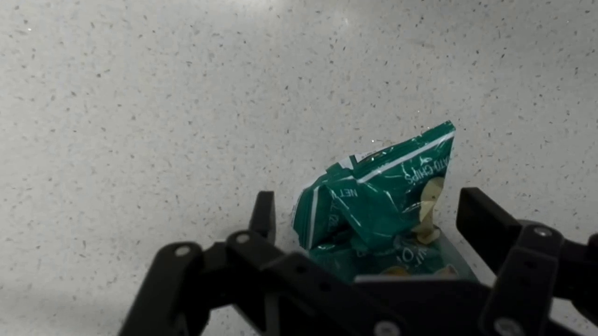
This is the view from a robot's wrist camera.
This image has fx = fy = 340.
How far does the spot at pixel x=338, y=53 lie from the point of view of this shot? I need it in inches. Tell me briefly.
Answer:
Roughly 8.5 inches from the viewpoint.
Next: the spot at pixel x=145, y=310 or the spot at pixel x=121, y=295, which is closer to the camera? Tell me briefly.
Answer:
The spot at pixel x=145, y=310 is nearer.
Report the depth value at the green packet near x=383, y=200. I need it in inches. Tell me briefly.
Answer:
It's 6.5 inches away.
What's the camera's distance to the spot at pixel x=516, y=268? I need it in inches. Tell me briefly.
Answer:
Approximately 3.6 inches.
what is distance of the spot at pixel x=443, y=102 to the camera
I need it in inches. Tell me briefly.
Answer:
8.9 inches from the camera.
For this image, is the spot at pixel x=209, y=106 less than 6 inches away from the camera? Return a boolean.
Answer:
false
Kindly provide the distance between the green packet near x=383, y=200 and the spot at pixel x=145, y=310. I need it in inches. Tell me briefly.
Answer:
Estimated: 4.5 inches.
